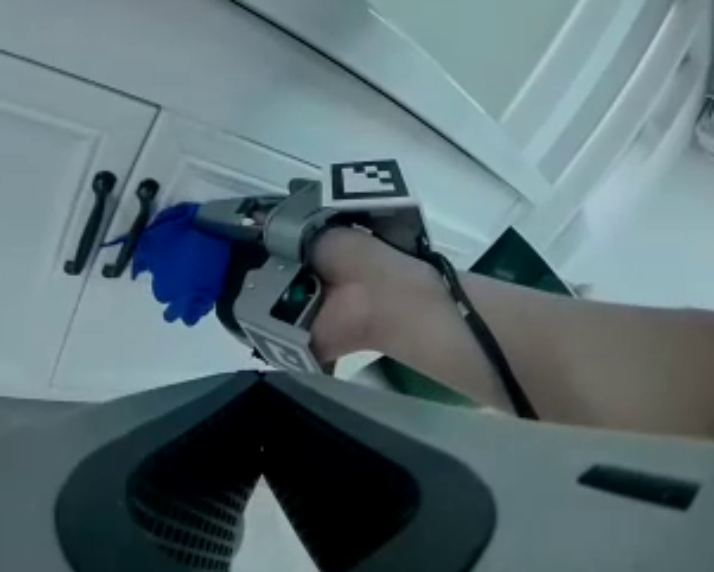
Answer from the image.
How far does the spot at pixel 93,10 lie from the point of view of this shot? approx. 5.4 in
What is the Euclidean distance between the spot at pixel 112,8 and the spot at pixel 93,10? approx. 0.5 in
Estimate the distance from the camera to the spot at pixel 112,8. approx. 5.6 in
